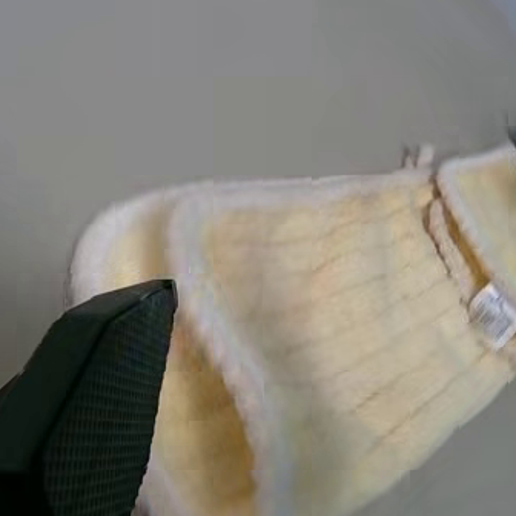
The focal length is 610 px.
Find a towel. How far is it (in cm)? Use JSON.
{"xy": [327, 340], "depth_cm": 21.2}
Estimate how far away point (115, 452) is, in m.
0.077
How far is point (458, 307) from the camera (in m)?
0.280
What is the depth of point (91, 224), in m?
0.185
